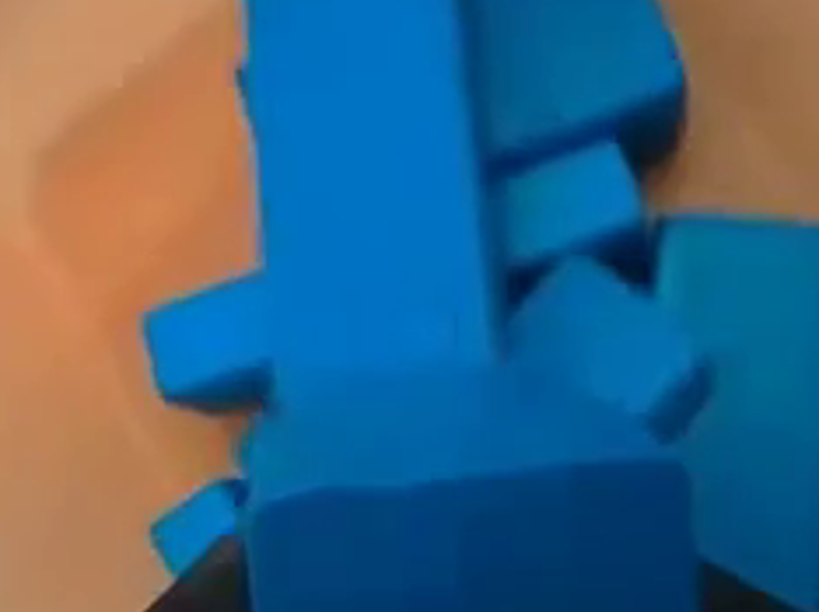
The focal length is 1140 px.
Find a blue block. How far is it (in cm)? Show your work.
Pixel: (600, 333)
Opposite edges: (526, 297), (706, 392)
Span in pixels = √((706 - 526)² + (392 - 297)²) = 204 px
Real span ≈ 2.5 cm
Depth = focal length × real span / span in pixels = 1140 × 2.5 / 204 = 14.0 cm
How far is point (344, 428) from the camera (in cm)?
9.8
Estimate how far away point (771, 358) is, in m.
0.145
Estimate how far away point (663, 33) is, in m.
0.157
